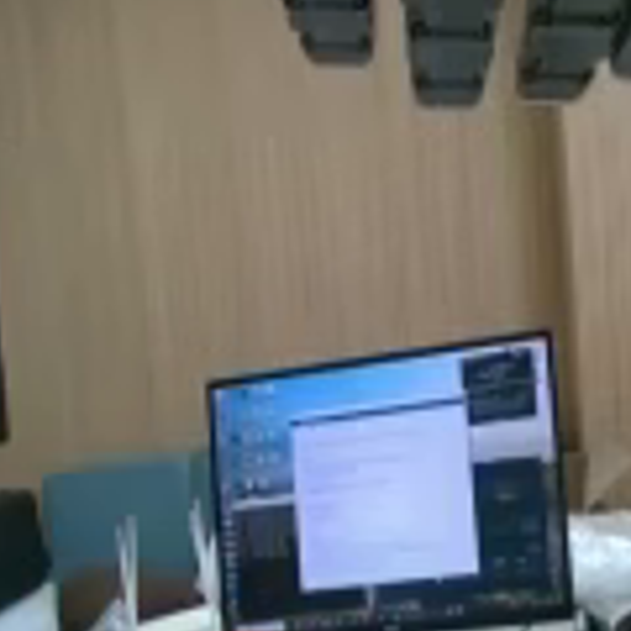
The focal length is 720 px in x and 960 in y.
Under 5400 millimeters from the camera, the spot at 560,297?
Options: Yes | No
Yes
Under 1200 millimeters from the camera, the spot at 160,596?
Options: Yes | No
No
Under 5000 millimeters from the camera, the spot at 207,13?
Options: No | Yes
Yes
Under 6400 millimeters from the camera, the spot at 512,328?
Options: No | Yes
Yes
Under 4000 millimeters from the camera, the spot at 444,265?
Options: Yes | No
Yes
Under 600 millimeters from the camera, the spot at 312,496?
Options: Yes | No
No
